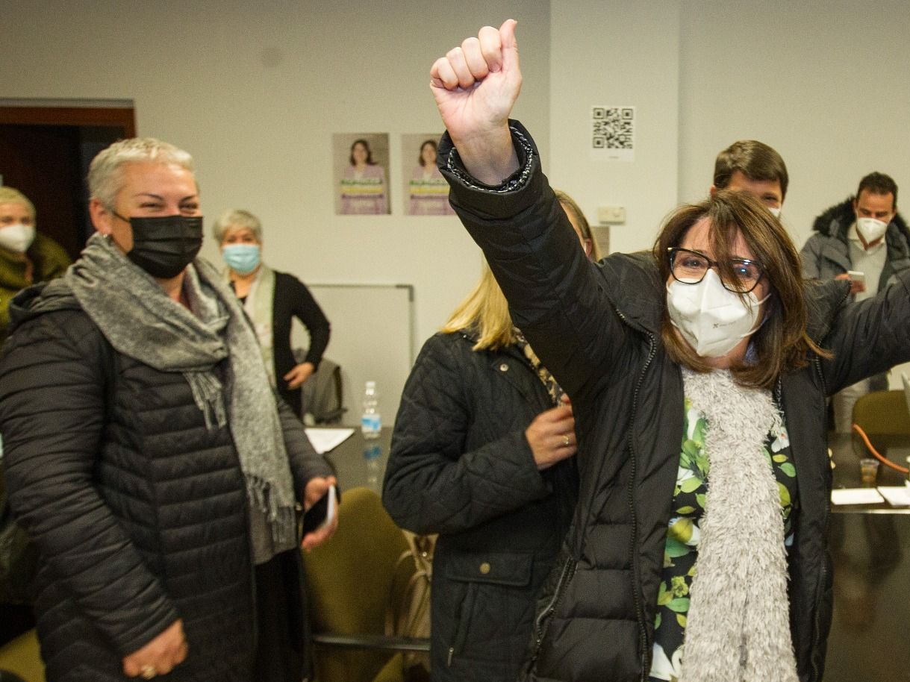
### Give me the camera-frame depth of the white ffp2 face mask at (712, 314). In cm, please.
156.9

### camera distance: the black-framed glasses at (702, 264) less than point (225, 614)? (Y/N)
Y

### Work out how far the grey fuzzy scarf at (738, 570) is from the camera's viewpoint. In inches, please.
59.7

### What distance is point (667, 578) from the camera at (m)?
1.560

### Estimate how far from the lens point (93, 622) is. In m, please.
1.719

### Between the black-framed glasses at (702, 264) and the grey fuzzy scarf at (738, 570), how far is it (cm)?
42.4

